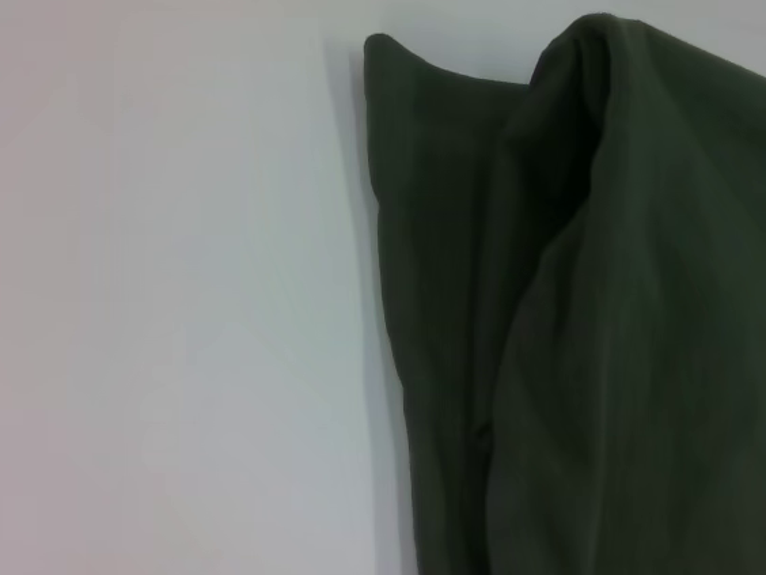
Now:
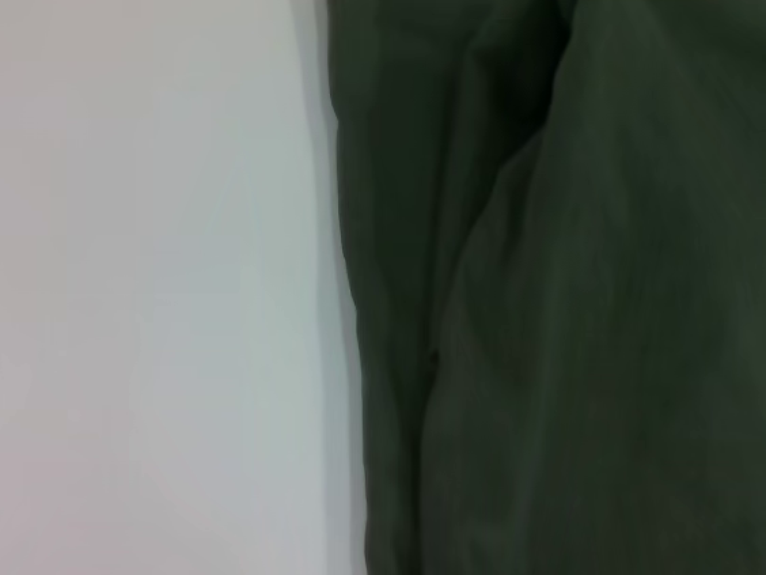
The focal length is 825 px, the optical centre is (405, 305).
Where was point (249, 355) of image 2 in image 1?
[293, 414]
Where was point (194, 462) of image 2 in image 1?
[238, 517]
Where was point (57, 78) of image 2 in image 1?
[123, 144]
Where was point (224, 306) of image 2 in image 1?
[271, 366]
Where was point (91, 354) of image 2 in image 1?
[144, 406]
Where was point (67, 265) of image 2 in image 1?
[125, 320]
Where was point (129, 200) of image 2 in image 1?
[185, 261]
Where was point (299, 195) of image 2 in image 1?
[343, 263]
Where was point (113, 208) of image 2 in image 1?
[170, 268]
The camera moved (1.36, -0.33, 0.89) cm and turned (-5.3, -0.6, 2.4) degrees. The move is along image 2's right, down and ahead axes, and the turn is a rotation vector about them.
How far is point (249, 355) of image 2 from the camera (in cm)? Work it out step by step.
In image 1: (293, 414)
Lens distortion: small
Without the rotation = (293, 414) rotated by (5.3, 0.6, -2.4) degrees = (306, 341)
Disparity in x = 306 - 249 = 57 px
Pixels from centre = 306 - 405 = -99 px
Depth = (focal length * move right - pixels from centre * move ahead) / disparity = (825 * 1.36 - (-99) * 0.89) / 57 = (1122 - (-88.11)) / 57 = 1210.11 / 57 = 21.2 cm
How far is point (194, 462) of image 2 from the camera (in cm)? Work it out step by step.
In image 1: (238, 517)
Lens distortion: small
Without the rotation = (238, 517) rotated by (5.3, 0.6, -2.4) degrees = (257, 443)
Disparity in x = 257 - 194 = 63 px
Pixels from centre = 257 - 405 = -148 px
Depth = (focal length * move right - pixels from centre * move ahead) / disparity = (825 * 1.36 - (-148) * 0.89) / 63 = (1122 - (-131.72)) / 63 = 1253.72 / 63 = 19.9 cm
